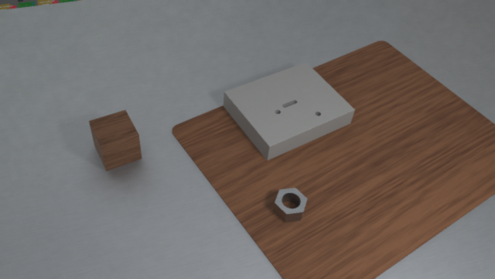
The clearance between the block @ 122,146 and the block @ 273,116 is 15.2 cm.
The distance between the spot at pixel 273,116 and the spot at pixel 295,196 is 13.4 cm.
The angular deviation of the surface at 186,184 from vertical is 90 deg.
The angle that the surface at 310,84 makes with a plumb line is 90 deg.
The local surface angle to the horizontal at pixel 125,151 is 90 deg.
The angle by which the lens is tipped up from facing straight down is 42 deg.
